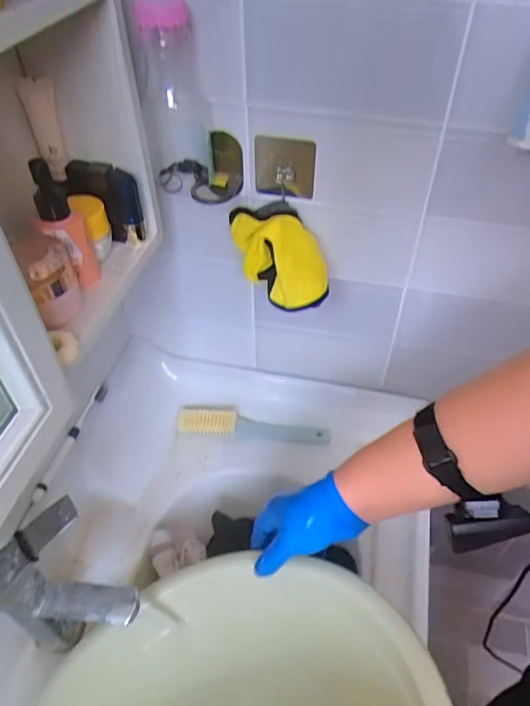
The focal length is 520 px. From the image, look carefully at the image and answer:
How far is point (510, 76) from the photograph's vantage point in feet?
1.611

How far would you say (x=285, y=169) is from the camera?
627 mm

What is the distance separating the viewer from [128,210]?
583 millimetres

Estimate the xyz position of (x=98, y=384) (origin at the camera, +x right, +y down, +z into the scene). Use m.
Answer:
(-0.249, 0.048, 0.796)

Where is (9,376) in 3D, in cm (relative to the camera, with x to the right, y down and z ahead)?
(-17.4, 1.7, 36.6)

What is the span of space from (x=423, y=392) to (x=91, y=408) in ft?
1.670

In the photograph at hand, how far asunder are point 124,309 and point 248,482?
0.330m

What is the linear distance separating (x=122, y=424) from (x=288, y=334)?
28.5cm

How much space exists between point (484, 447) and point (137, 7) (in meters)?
0.475

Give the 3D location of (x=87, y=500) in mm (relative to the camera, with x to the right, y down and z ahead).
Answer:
(-239, 201, 712)

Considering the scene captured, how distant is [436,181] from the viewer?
600mm

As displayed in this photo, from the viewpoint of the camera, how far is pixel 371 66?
0.635m

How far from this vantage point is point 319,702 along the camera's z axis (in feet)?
1.870

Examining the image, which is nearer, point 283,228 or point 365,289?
point 283,228

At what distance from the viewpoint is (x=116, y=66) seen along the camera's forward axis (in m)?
0.507

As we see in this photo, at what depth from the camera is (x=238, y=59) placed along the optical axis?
0.569m

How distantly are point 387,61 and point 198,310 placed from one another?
1.395 feet

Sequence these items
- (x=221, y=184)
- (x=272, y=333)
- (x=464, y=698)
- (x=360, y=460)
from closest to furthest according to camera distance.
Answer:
1. (x=360, y=460)
2. (x=221, y=184)
3. (x=272, y=333)
4. (x=464, y=698)

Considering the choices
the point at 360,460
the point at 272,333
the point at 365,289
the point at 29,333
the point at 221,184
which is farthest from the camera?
the point at 272,333

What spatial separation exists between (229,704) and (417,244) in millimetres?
589

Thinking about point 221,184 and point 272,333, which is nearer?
point 221,184

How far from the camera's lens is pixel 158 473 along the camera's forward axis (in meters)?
0.763

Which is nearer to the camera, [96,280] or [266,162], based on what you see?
[96,280]
